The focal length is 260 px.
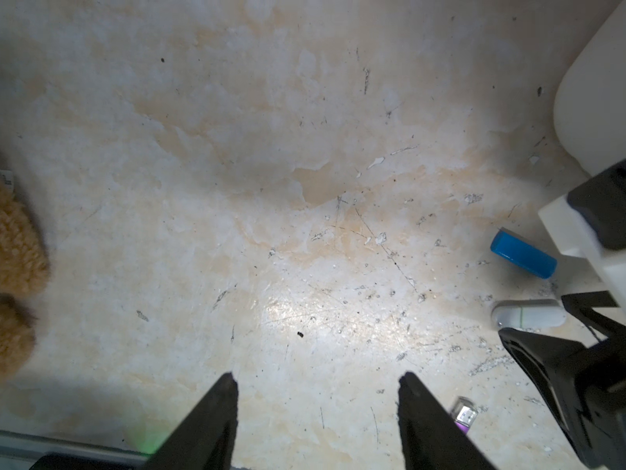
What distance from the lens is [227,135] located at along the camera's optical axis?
0.650ft

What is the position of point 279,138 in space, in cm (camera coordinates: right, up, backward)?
(-2.4, 6.7, -19.7)

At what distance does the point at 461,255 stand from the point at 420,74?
0.436 ft

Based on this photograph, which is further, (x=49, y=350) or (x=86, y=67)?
(x=49, y=350)

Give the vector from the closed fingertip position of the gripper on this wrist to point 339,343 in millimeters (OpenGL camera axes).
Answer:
(17, -34, -123)

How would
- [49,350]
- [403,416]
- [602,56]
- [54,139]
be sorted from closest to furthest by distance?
1. [403,416]
2. [602,56]
3. [54,139]
4. [49,350]

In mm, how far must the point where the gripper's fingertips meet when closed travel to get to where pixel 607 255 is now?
121

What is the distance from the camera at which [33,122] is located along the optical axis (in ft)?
0.66

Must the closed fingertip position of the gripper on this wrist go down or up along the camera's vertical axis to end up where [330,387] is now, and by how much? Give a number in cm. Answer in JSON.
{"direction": "down", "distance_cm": 7.1}

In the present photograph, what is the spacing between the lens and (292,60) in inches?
7.45

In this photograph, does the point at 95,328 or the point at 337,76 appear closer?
the point at 337,76

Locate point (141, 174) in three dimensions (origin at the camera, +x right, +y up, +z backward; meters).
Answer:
(-0.127, 0.042, -0.204)

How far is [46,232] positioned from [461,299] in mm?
329

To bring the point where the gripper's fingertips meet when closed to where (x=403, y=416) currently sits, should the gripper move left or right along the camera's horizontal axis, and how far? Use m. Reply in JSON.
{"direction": "right", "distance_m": 0.026}

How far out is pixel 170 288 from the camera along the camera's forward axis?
21.6cm

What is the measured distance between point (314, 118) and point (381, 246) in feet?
0.34

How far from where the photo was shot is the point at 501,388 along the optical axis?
0.718 feet

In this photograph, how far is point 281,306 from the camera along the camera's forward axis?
21.5cm

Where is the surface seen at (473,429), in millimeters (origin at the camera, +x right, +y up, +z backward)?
(144, -162, -225)

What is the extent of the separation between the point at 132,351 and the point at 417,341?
236 millimetres

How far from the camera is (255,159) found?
20.0cm

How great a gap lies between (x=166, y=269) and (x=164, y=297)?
22 mm

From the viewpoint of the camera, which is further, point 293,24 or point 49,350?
point 49,350

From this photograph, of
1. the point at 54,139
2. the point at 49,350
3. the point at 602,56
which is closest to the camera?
the point at 602,56

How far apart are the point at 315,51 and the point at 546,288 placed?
253mm

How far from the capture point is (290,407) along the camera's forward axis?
0.746 ft

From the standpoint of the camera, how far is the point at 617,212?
9.9 centimetres
